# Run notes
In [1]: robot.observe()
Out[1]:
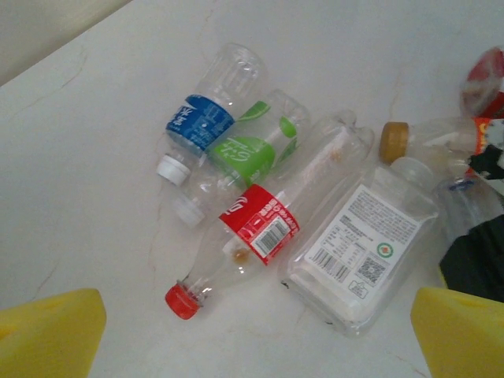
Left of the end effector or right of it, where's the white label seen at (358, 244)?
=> Right.
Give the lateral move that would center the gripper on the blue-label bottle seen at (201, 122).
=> 2.1 inches left.
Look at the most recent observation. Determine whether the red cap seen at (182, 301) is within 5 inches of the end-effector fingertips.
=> No.
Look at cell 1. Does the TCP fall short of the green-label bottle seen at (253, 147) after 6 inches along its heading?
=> Yes.
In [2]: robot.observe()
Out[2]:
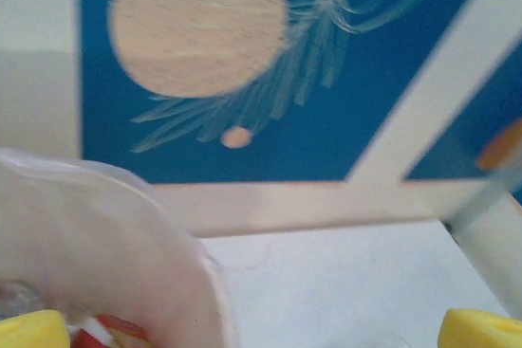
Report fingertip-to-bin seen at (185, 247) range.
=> Approximately 6.6 inches.
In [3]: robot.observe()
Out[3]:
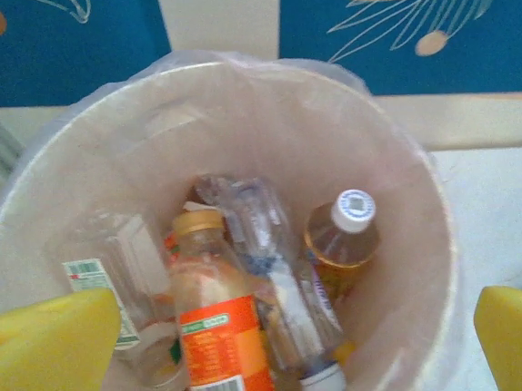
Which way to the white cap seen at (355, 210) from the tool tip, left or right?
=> Right.
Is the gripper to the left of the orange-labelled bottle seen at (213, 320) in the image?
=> No.
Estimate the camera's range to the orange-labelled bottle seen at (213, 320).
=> Approximately 9.6 inches.
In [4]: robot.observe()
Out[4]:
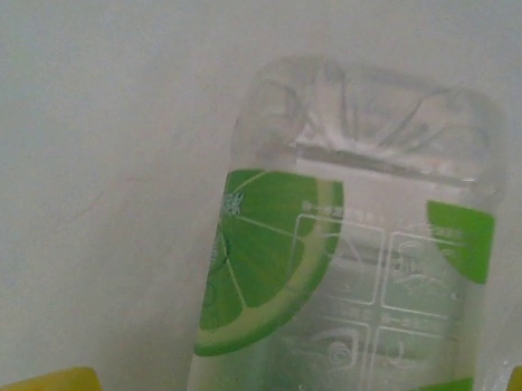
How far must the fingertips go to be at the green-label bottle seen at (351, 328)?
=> Approximately 1.0 inches.
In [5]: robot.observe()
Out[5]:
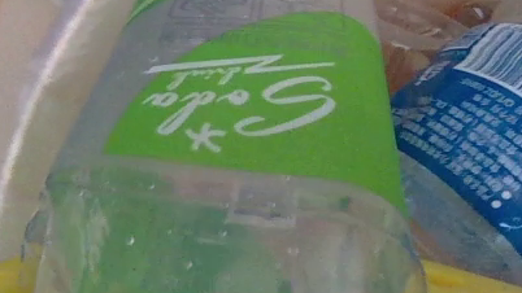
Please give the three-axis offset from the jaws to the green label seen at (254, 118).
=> 0.3 inches right / 1.3 inches up / 0.1 inches forward.
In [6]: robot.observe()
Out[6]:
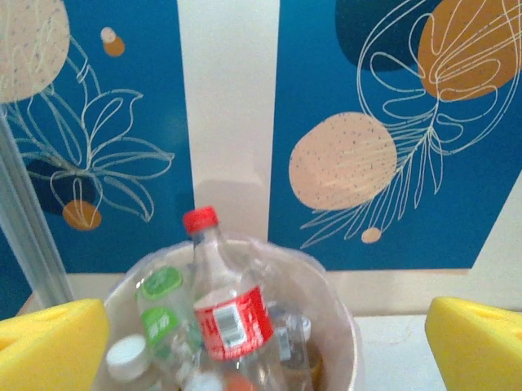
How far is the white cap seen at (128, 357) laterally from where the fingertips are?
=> 5.1 inches left.
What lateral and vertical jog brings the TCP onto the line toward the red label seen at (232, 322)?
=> 1.1 inches left / 5.6 inches down.
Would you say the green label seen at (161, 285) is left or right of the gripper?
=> Left.
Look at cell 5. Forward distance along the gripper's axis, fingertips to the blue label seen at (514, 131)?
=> Approximately 1.1 inches.
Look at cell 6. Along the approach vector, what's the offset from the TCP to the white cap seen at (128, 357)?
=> Approximately 5.3 inches.
